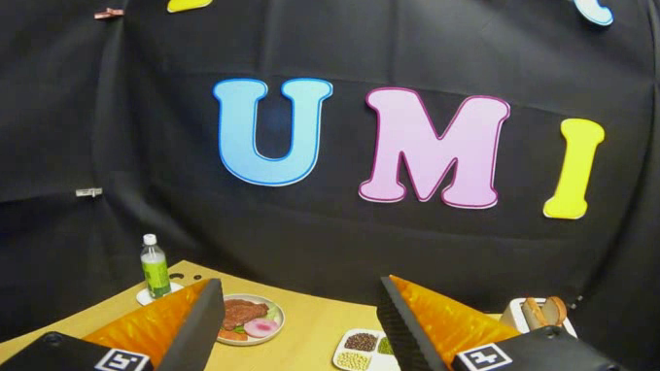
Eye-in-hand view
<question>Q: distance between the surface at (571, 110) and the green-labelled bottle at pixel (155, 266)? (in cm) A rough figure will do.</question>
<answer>approx. 115 centimetres</answer>
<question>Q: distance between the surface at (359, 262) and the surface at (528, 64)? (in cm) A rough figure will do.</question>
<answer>approx. 75 centimetres</answer>
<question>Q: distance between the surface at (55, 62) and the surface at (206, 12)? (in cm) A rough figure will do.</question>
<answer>approx. 56 centimetres</answer>
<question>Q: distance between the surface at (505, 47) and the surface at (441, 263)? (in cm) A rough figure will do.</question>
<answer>approx. 67 centimetres</answer>
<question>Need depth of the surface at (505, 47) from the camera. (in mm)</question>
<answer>approx. 642 millimetres</answer>
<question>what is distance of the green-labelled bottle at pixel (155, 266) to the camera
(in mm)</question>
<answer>approx. 674 millimetres</answer>
